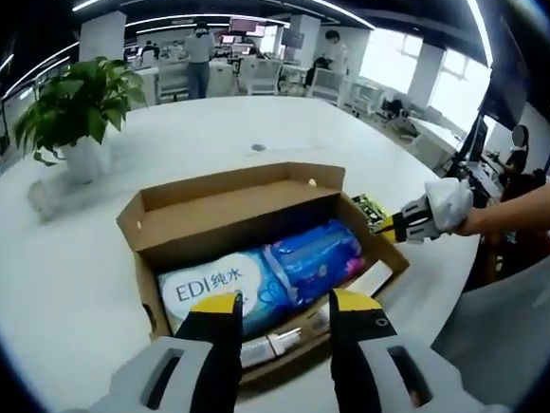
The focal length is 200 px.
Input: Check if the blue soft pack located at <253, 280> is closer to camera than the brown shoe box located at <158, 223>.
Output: Yes
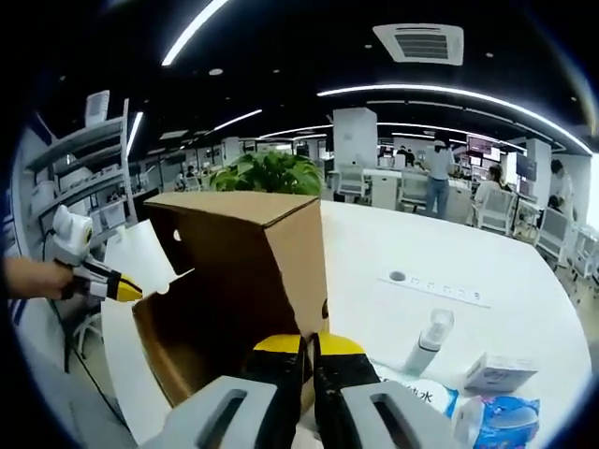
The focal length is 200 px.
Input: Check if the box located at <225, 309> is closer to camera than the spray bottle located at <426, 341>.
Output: No
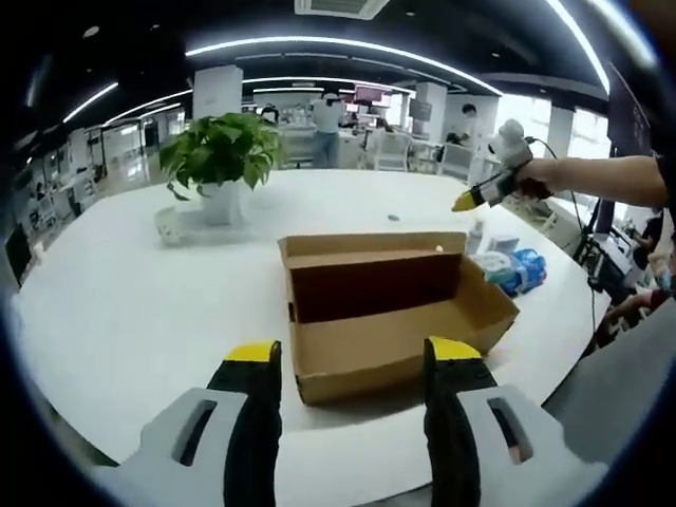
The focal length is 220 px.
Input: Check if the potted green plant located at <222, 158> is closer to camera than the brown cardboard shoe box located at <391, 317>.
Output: No
